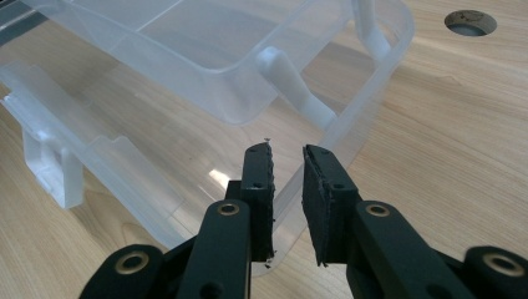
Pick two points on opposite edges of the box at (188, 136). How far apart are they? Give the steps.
Actual span ~ 26.0 cm
Edge pixels: (24, 136), (365, 136)
Span in pixels = 365 - 24 = 341 px
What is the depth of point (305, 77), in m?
0.29
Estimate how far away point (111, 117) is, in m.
0.29
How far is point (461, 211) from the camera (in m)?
0.19
